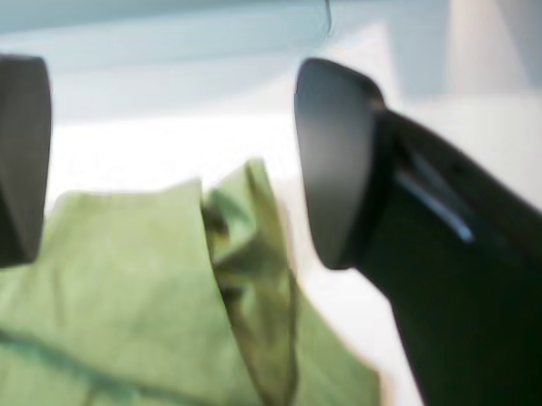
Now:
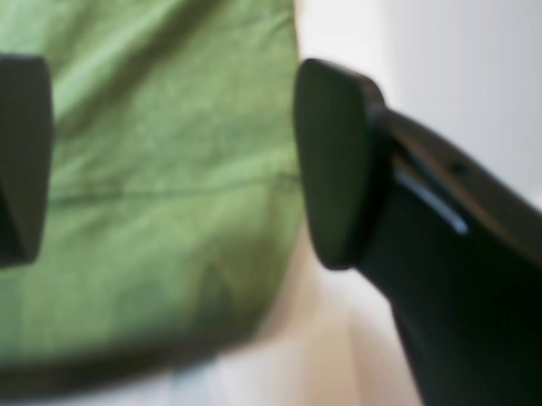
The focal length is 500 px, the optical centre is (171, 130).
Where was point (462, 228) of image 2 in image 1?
on the gripper
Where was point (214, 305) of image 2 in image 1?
out of view
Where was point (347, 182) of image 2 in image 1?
on the gripper
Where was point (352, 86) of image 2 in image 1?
on the gripper
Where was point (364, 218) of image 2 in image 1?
on the gripper
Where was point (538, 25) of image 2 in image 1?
out of view
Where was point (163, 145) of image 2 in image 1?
out of view
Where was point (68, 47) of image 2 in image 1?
out of view
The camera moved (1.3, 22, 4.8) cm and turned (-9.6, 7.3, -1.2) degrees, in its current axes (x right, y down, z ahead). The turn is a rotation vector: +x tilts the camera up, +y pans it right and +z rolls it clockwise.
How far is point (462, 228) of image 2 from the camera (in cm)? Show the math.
In image 1: it moves with the camera, so can't triangulate
Depth ≈ 6.6 cm
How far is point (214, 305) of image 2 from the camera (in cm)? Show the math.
In image 1: out of view, so can't triangulate
Depth ≈ 16.4 cm
